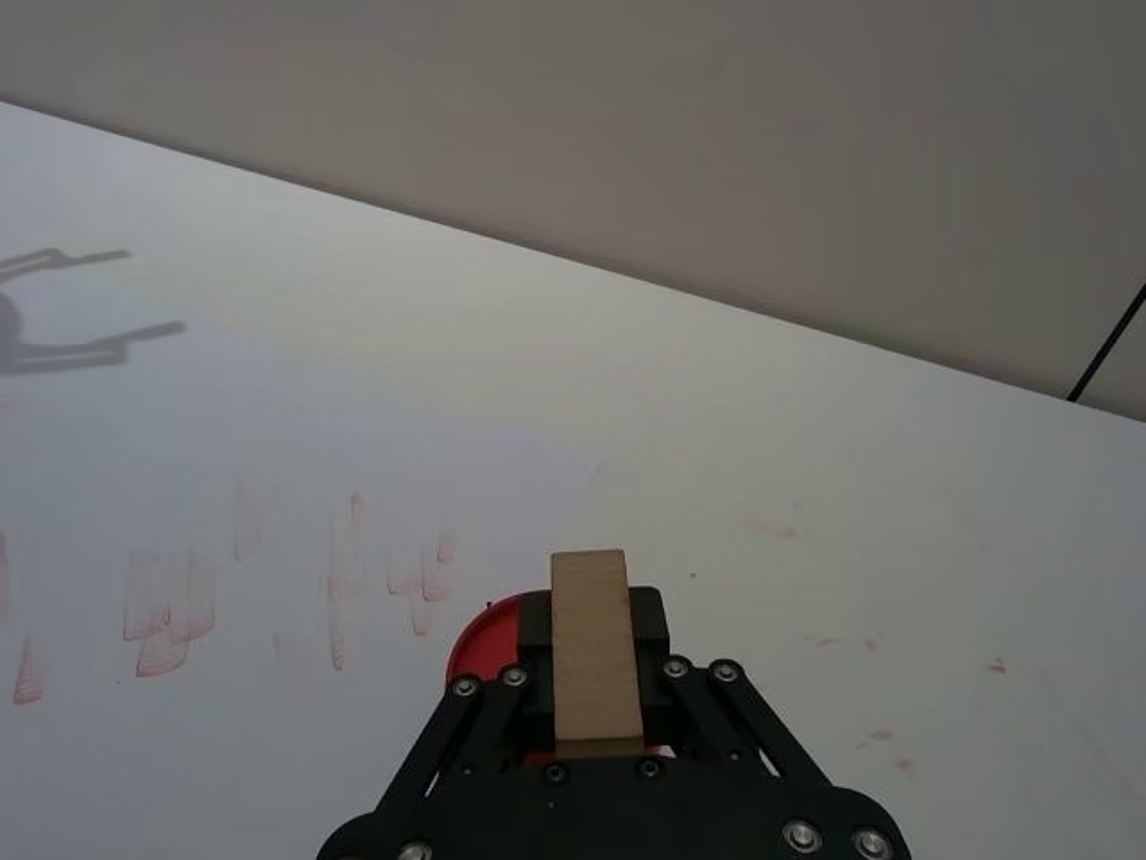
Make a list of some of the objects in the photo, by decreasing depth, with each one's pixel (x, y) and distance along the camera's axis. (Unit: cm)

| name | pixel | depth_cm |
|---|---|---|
| white paper sheet | [239, 577] | 22.5 |
| red round lid | [487, 644] | 20.4 |

